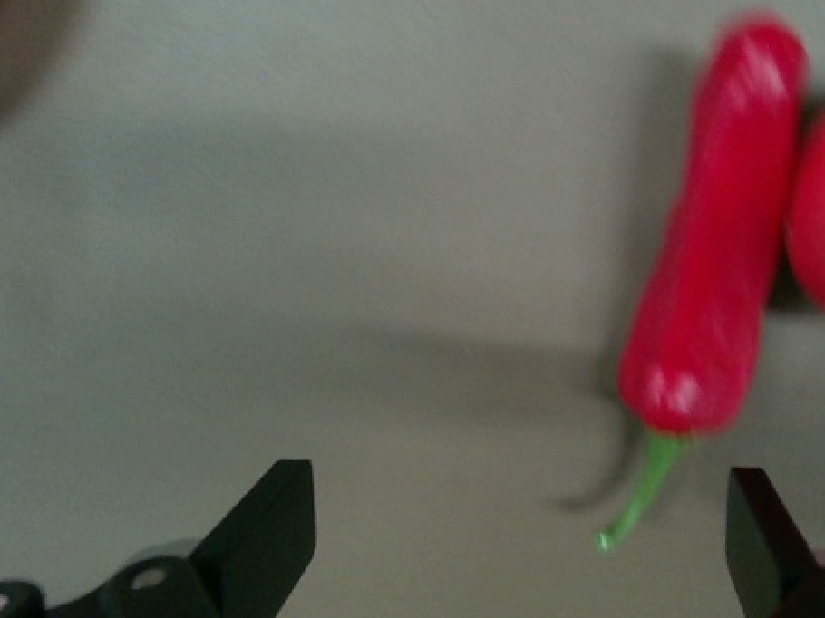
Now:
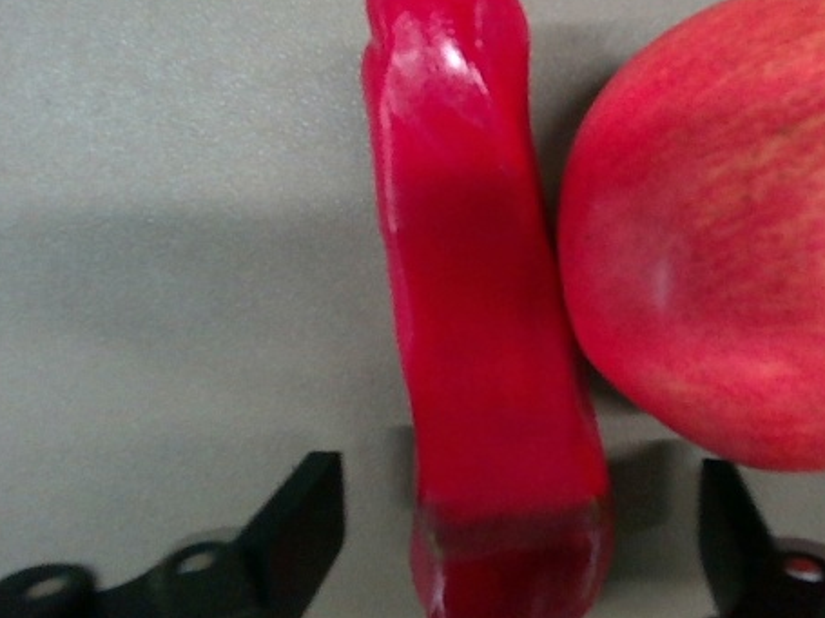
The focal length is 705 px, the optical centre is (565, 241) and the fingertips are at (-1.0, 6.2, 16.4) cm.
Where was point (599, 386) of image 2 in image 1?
[778, 298]
